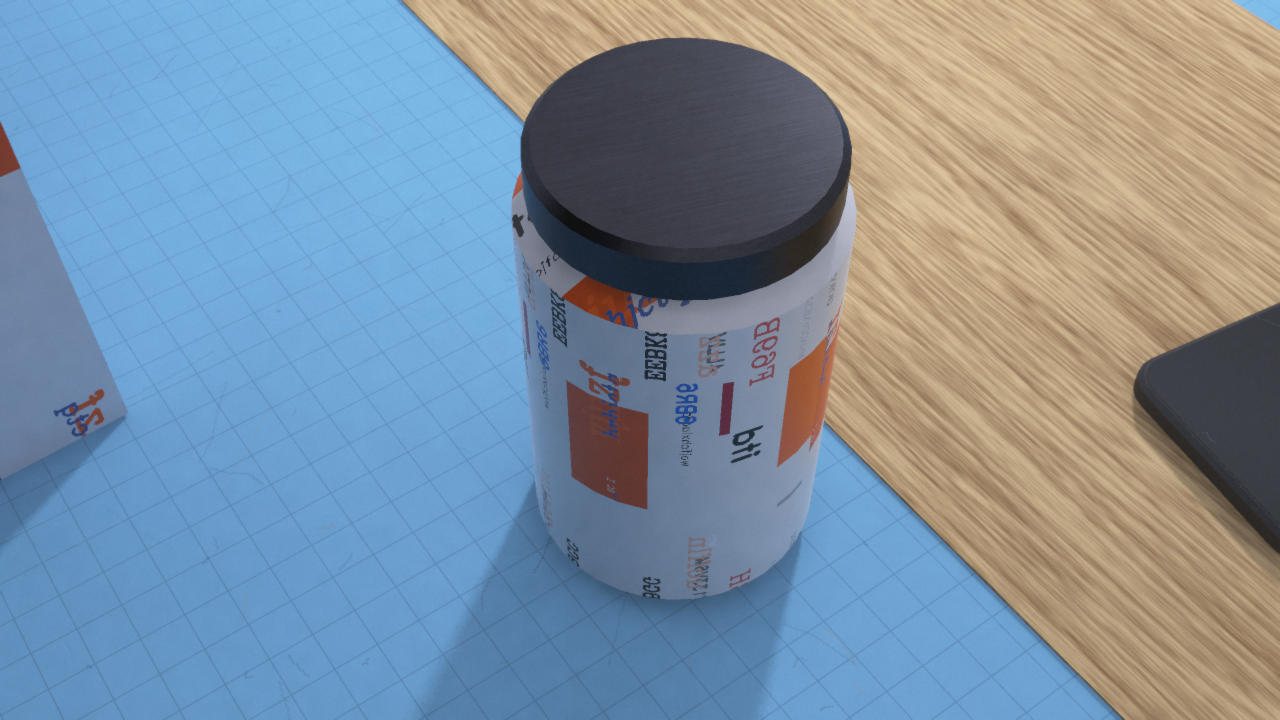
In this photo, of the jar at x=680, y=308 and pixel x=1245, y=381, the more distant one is pixel x=1245, y=381.
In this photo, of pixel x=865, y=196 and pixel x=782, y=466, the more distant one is pixel x=865, y=196.
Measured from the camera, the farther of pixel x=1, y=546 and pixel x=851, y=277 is pixel x=851, y=277.
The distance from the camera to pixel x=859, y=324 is 17.5 inches.
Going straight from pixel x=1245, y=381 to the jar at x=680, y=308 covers 8.2 inches.
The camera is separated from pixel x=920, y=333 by 17.4 inches.
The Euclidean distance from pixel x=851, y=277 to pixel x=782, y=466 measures 5.0 inches.
